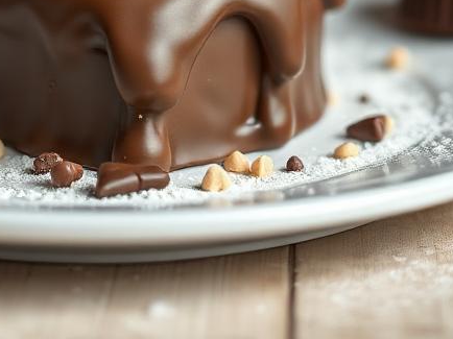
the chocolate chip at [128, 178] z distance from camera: 16.3 inches.
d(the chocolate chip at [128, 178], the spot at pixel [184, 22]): 1.4 inches.
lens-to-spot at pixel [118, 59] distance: 16.7 inches.
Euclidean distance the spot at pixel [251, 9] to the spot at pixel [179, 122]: 1.2 inches.
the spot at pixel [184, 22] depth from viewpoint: 16.8 inches.
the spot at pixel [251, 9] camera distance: 17.2 inches.
